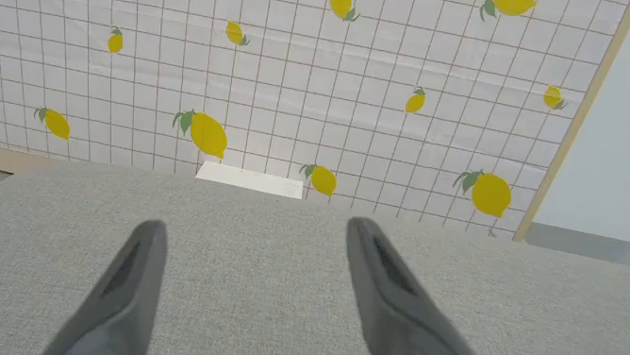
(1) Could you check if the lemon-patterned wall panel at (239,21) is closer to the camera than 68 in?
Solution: yes
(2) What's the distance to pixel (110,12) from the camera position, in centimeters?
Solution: It's 85.0 cm away.
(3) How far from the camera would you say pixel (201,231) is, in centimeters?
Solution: Maybe 36.7 cm.
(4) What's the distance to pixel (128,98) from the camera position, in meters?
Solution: 0.927 m, roughly.
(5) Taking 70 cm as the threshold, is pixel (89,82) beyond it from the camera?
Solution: yes
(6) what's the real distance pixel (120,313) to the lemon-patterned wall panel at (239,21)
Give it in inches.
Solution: They're about 33.6 in apart.
